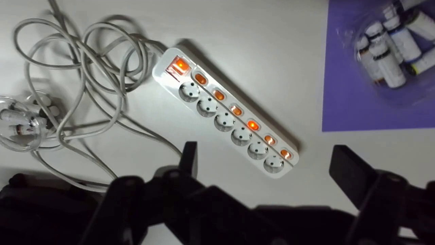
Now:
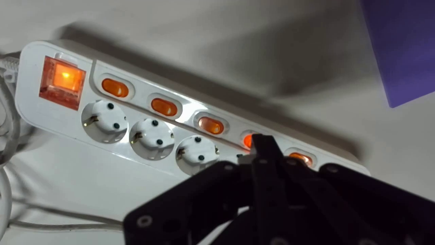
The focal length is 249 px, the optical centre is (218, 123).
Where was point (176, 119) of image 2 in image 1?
[222, 102]
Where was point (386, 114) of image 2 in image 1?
[319, 134]
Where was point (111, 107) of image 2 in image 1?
[192, 84]
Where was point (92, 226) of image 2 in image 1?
[153, 137]
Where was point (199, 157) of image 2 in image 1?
[224, 122]
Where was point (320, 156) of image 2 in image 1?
[279, 142]
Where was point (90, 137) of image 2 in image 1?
[179, 96]
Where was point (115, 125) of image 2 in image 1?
[190, 93]
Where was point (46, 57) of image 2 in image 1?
[176, 55]
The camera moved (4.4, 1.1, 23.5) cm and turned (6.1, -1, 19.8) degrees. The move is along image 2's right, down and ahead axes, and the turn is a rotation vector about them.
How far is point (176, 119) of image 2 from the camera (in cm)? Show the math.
Match in image 1: (222, 102)
Lens distortion: small
Corrected for the turn = (222, 102) rotated by (-6.1, 1, -19.8) degrees = (223, 127)
Parallax in x = 223 − 176 = 47 px
Pixels from centre = 223 − 218 = 5 px
Depth = (focal length × move right − pixels from centre × move ahead) / parallax = (249 × 4.4 − 5 × 23.5) / 47 = (1095.6 − 117.5) / 47 = 978.1 / 47 = 20.8 cm
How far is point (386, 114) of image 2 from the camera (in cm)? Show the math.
Match in image 1: (319, 134)
Lens distortion: small
Corrected for the turn = (319, 134) rotated by (-6.1, 1, -19.8) degrees = (327, 124)
Parallax in x = 327 − 386 = -59 px
Pixels from centre = 327 − 218 = 109 px
Depth = (focal length × move right − pixels from centre × move ahead) / parallax = (249 × 4.4 − 109 × 23.5) / (-59) = (1095.6 − 2561.5) / (-59) = -1465.9 / (-59) = 24.8 cm
